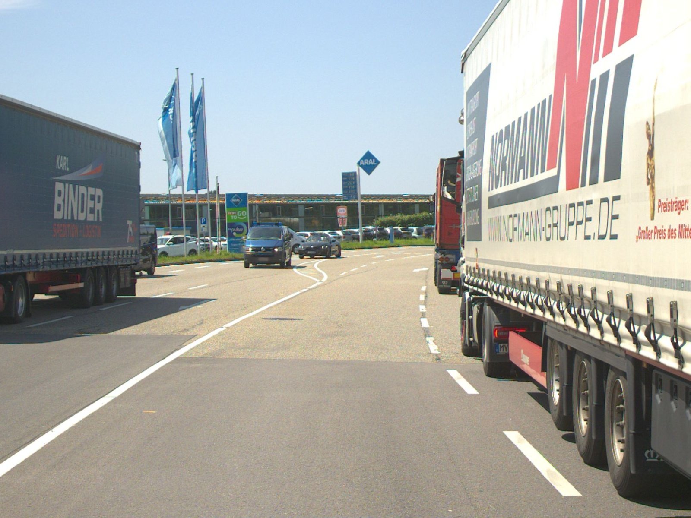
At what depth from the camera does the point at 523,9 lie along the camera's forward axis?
13.7m

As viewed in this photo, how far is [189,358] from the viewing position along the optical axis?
62.9ft

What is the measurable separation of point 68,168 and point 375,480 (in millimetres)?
20822

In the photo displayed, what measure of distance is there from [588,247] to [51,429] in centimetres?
494

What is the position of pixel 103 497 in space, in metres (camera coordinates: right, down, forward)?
(-1.46, 1.43, 8.90)

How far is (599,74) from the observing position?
9.14 metres

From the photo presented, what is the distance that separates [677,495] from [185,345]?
47.7 ft

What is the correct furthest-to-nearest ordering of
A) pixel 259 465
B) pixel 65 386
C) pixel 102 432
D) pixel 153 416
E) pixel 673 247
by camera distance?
1. pixel 65 386
2. pixel 153 416
3. pixel 102 432
4. pixel 259 465
5. pixel 673 247

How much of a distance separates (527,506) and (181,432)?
13.0ft

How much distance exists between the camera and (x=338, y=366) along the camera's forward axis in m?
18.7

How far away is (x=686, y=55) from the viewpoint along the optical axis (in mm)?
6834

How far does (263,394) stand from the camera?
15071 mm

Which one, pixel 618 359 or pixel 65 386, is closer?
pixel 618 359

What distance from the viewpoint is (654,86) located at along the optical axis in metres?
7.49

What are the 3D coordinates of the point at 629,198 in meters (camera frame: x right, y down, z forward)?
(1.56, -0.33, 8.15)

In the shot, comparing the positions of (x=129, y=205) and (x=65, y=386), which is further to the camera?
(x=129, y=205)

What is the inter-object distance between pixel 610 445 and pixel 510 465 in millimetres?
894

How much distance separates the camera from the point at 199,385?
52.0 ft

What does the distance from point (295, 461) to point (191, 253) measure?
6321 centimetres

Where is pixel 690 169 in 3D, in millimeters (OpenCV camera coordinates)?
(1575, -408, 6780)

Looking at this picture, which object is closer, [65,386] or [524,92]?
[524,92]

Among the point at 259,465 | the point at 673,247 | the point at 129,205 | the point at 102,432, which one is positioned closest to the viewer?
the point at 673,247

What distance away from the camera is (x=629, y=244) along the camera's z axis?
8228 millimetres
